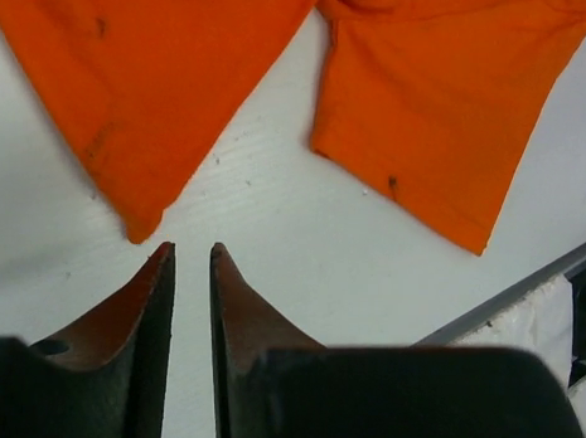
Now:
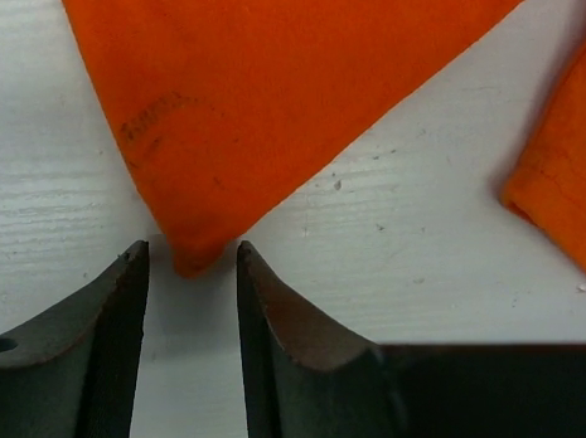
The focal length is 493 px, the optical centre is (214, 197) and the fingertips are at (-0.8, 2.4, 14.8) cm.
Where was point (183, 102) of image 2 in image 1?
[117, 128]
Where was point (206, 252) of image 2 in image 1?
[148, 223]
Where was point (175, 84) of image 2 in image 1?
[111, 118]
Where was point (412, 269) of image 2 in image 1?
[272, 205]
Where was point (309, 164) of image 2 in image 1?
[199, 153]
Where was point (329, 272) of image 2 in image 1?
[224, 218]
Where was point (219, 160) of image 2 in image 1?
[147, 160]
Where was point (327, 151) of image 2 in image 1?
[207, 143]
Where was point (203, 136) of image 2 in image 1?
[134, 147]
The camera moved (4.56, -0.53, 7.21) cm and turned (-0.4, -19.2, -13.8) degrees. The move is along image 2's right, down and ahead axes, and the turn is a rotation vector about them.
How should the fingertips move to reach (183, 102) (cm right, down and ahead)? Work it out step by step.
Same point in image 1: (117, 128)
Lens distortion: small
Corrected for the turn = (117, 128) rotated by (0.4, 19.2, 13.8) degrees = (302, 124)
Shift in x = 302 − 183 = 119 px
Pixels from centre = 302 − 214 = 88 px
Depth = (focal length × move right − pixels from centre × move ahead) / shift = (493 × 4.56 − 88 × 7.21) / 119 = (2248.08 − 634.48) / 119 = 1613.6 / 119 = 13.6 cm
Right of the camera = (x − centre x) × depth / focal length = (183 − 214) × 13.6 / 493 = -0.9 cm
Down from the camera = (y − centre y) × depth / focal length = (102 − 197) × 13.6 / 493 = -2.6 cm
From the fingertips = (right, down, depth) − fingertips = (-0.9, -2.6, 13.6) − (-0.8, 2.4, 14.8) = (-0.1, -5.0, -1.2) cm
Between the fingers? no
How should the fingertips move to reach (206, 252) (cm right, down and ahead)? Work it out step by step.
Same point in image 1: (148, 223)
Lens distortion: small
Corrected for the turn = (148, 223) rotated by (0.4, 19.2, 13.8) degrees = (309, 223)
Shift in x = 309 − 206 = 103 px
Pixels from centre = 309 − 214 = 95 px
Depth = (focal length × move right − pixels from centre × move ahead) / shift = (493 × 4.56 − 95 × 7.21) / 103 = (2248.08 − 684.95) / 103 = 1563.13 / 103 = 15.2 cm
Right of the camera = (x − centre x) × depth / focal length = (206 − 214) × 15.2 / 493 = -0.2 cm
Down from the camera = (y − centre y) × depth / focal length = (252 − 197) × 15.2 / 493 = 1.7 cm
From the fingertips = (right, down, depth) − fingertips = (-0.2, 1.7, 15.2) − (-0.8, 2.4, 14.8) = (0.6, -0.7, 0.4) cm
Between the fingers? maybe
